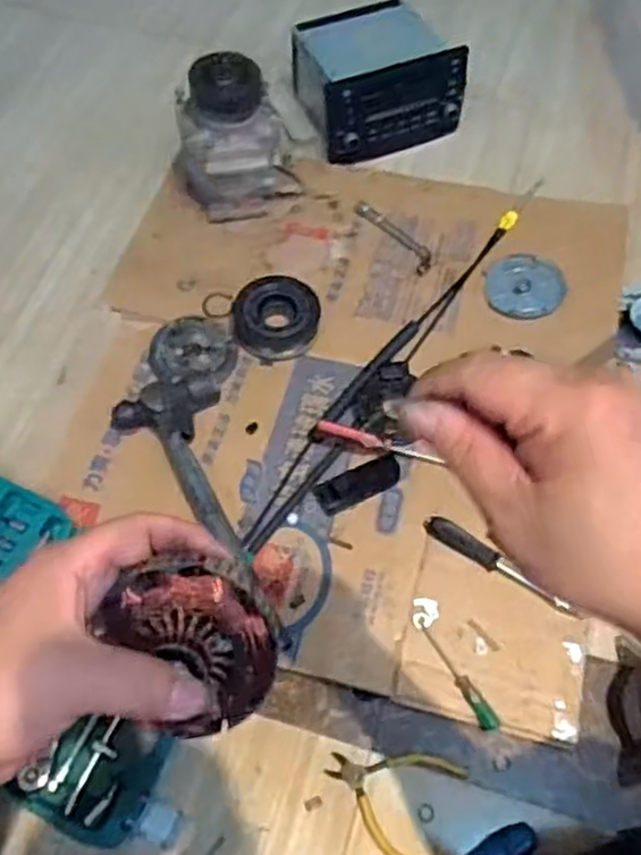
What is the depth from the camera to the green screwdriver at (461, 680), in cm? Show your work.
Opposite edges: (421, 620), (489, 732)
Real size parallel to the image plane ~ 12.4 cm
Size in pixels = sqrt((489 - 421)**2 + (732 - 620)**2) = 131 px
Focal length ~ 800 px
Depth = focal length * real size / size in pixels = 800 * 12.4 / 131 = 75.7 cm
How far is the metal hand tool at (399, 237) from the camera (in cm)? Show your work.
Opposite edges: (359, 201), (430, 269)
Real size parallel to the image plane ~ 12.9 cm
Size in pixels = sqrt((430 - 359)**2 + (269 - 201)**2) = 98 px
Depth = focal length * real size / size in pixels = 800 * 12.9 / 98 = 105.3 cm
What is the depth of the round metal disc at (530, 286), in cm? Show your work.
Opposite edges: (483, 286), (567, 286)
Real size parallel to the image plane ~ 10.6 cm
Size in pixels = 567 - 483 = 84 px
Depth = focal length * real size / size in pixels = 800 * 10.6 / 84 = 101.0 cm
